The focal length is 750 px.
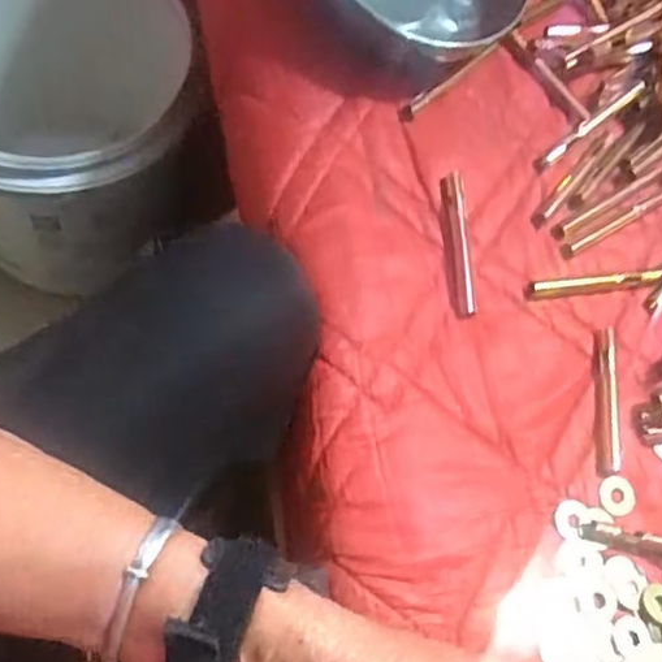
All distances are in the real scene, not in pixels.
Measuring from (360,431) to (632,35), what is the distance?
332 mm

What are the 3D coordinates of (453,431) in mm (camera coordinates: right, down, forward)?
(66, 55, 405)

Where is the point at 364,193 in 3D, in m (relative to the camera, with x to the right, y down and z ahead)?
(0.020, -0.081, 0.458)

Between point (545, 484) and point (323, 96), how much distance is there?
10.52 inches

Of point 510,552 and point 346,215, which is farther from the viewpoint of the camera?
point 346,215

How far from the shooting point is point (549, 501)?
405 millimetres

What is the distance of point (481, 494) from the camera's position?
1.297ft

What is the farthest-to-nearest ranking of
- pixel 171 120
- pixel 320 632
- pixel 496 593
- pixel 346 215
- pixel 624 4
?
pixel 171 120 → pixel 624 4 → pixel 346 215 → pixel 496 593 → pixel 320 632

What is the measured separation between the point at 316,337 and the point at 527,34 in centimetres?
26.7

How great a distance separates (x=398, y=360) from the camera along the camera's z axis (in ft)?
1.356

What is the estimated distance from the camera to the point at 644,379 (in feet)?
1.474

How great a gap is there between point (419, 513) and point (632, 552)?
0.121 metres

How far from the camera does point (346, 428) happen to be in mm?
395

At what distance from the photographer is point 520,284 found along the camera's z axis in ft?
1.482

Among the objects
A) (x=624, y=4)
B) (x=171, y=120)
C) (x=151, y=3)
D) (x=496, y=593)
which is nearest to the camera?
(x=496, y=593)

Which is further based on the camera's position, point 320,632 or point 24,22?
point 24,22

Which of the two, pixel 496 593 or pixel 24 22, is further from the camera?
pixel 24 22

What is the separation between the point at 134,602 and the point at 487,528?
19.3 centimetres

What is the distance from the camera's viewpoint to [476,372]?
1.385 ft

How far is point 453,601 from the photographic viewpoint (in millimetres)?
369

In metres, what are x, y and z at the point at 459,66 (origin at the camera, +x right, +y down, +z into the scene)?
(0.081, -0.163, 0.486)

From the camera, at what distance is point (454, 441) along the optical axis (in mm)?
402

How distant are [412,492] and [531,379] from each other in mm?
99
